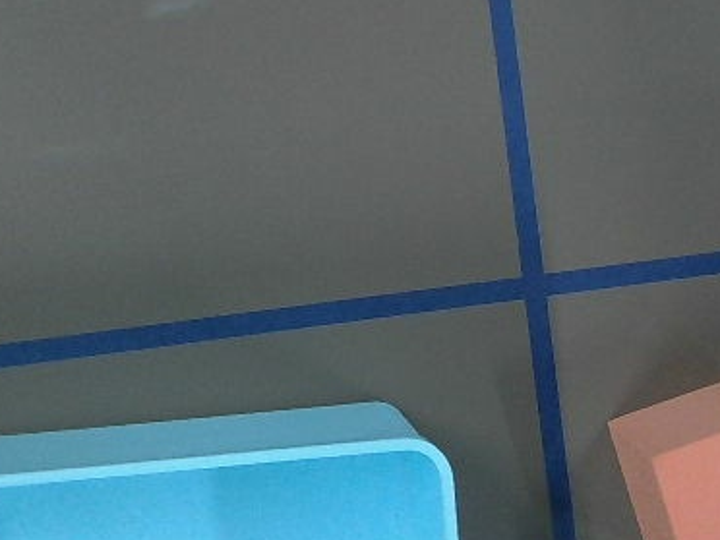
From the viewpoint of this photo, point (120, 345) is 405 mm away.
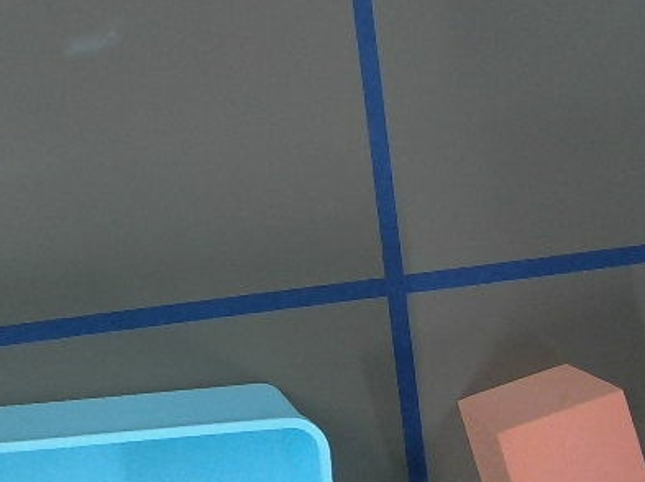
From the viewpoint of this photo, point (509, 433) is 362 mm away.
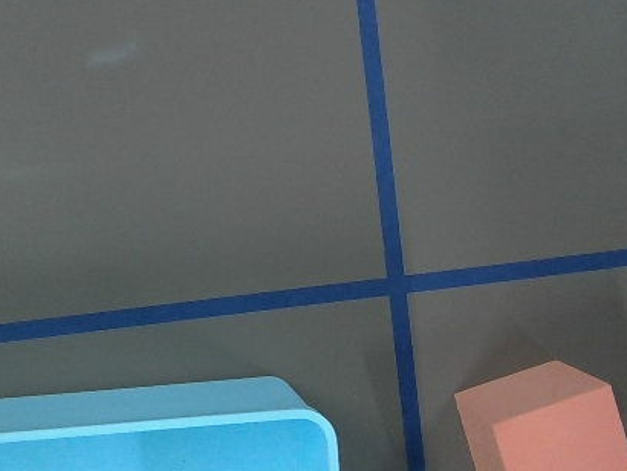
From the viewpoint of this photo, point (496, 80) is 409 mm away.
